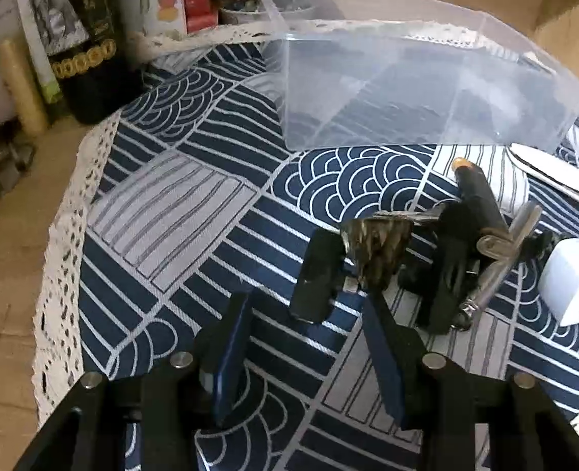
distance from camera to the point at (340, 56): 12.7cm
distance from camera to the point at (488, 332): 12.0cm
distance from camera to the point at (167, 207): 15.3cm
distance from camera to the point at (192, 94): 20.8cm
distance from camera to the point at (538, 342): 11.4cm
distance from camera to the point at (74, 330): 11.3cm
